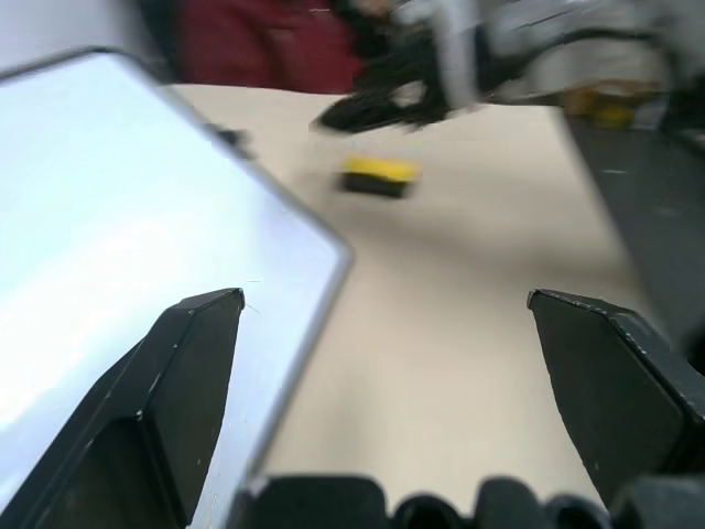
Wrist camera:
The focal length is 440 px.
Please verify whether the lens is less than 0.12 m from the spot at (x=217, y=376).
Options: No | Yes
Yes
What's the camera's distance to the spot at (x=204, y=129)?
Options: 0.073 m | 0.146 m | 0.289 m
0.289 m
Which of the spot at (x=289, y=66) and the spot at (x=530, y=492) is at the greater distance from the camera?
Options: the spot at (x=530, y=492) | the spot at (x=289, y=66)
the spot at (x=289, y=66)
